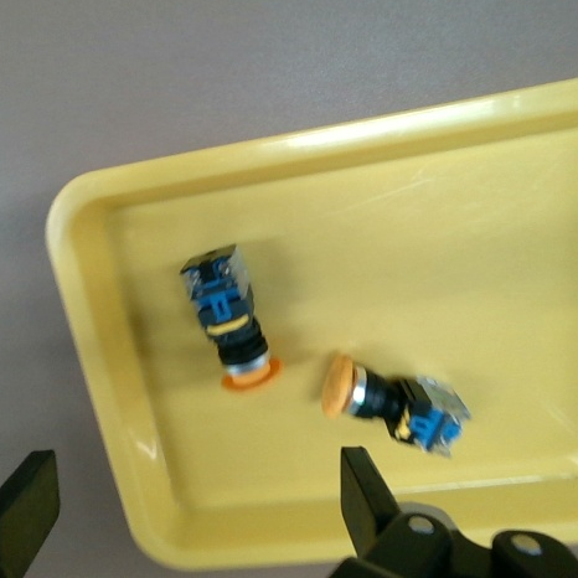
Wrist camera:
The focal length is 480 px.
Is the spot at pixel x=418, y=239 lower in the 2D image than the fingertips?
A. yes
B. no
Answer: B
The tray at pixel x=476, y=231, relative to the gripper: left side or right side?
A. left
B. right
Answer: B
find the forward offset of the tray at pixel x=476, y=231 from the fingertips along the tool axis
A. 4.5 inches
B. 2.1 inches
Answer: A
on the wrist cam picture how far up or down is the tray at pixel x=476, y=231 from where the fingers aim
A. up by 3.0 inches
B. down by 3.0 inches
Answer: A
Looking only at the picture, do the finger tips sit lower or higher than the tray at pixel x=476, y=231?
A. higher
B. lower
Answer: B
